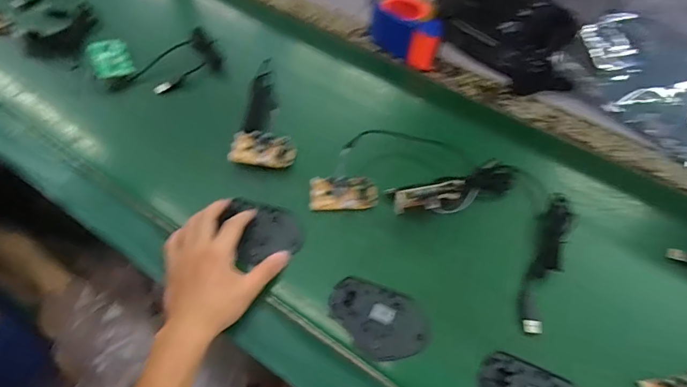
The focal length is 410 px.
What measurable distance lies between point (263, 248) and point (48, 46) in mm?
565

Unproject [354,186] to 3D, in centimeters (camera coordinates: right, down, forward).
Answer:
(1.4, -0.9, 53.1)

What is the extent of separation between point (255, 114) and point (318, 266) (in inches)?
9.32

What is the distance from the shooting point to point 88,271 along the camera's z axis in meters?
0.855

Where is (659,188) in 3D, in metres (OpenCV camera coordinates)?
(0.409, -0.006, 0.533)

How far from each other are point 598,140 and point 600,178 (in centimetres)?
6.1

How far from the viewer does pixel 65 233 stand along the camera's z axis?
3.430 ft

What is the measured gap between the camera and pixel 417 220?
525 mm

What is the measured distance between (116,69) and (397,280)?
0.540 meters

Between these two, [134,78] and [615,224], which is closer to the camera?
[615,224]

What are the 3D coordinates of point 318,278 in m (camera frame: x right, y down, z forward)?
(-0.030, 0.103, 0.497)

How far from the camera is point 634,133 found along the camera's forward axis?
0.578 meters

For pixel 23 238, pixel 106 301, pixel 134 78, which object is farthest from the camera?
pixel 23 238

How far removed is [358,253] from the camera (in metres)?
0.513

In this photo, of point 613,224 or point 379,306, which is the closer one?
point 379,306

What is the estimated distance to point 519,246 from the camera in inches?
19.32

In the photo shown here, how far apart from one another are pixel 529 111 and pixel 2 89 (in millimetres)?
813

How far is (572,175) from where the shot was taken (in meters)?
0.565

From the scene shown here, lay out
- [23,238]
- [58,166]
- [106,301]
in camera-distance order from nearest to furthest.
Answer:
[58,166], [106,301], [23,238]

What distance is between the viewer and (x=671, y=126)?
0.565 meters

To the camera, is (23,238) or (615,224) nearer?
(615,224)

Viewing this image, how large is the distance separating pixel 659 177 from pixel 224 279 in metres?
0.569

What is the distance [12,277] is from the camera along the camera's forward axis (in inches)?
40.12
